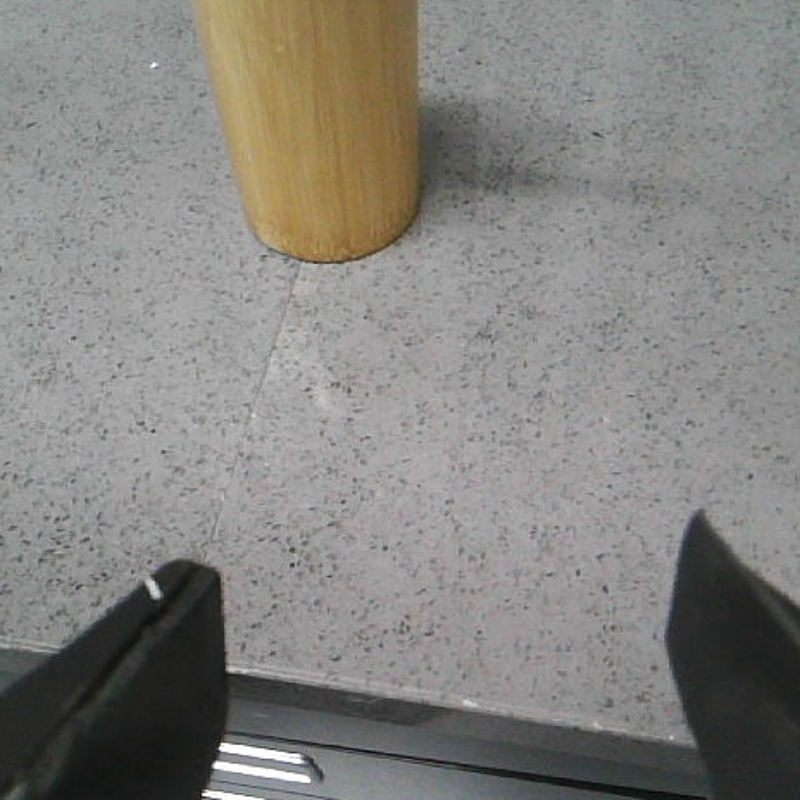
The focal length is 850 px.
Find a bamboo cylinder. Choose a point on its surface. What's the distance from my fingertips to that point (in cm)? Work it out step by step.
Where the fingertips would meet: at (447, 614), depth ≈ 11.7 cm
Bamboo cylinder: at (314, 66), depth ≈ 28.9 cm
Forward = object depth - fingertip depth = 28.9 - 11.7 = 17.2 cm
Right of the fingertips ≈ -4.1 cm
Down from the fingertips ≈ -13.9 cm
Total distance = √(forward² + right² + down²) = √(17.2² + (-4.1)² + (-13.9)²) = 22.5 cm
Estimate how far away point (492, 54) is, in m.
0.45
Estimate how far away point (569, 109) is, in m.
0.42
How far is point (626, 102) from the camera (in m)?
0.43
